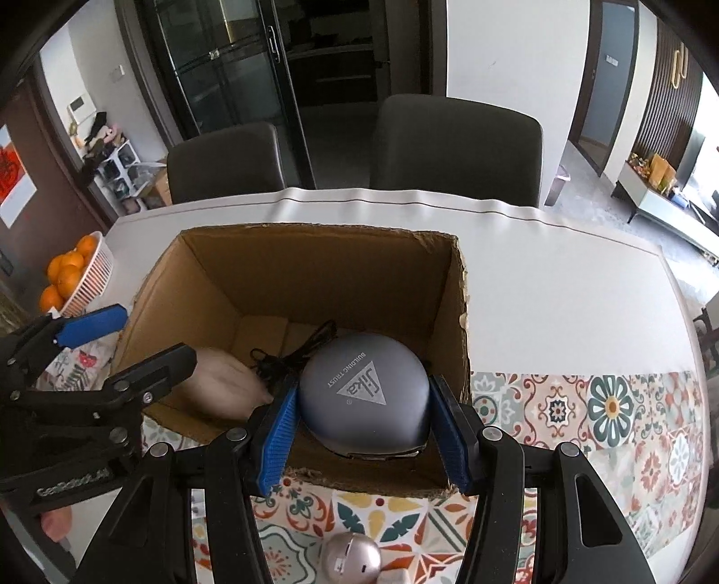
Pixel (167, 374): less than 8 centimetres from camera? No.
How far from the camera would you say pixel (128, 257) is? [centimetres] The camera is 45.1 centimetres from pixel (128, 257).
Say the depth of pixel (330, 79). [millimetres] Approximately 2213 millimetres.
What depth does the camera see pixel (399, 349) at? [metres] Roughly 0.112 metres.
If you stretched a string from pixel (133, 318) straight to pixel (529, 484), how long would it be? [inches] Close to 10.1 inches.
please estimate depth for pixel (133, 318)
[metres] The depth is 0.162 metres.
